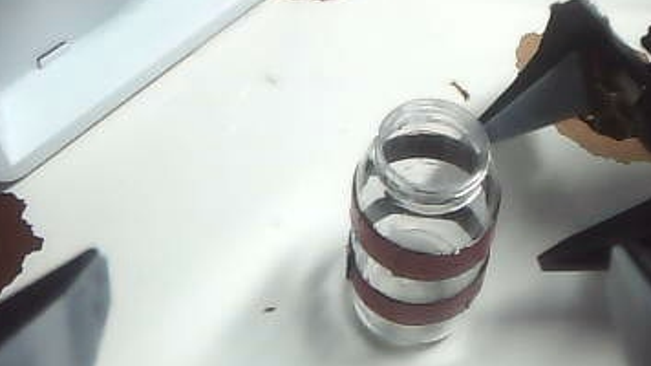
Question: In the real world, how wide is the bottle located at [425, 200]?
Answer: 5.6 cm

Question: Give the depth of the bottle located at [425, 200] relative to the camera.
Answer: 31.2 cm

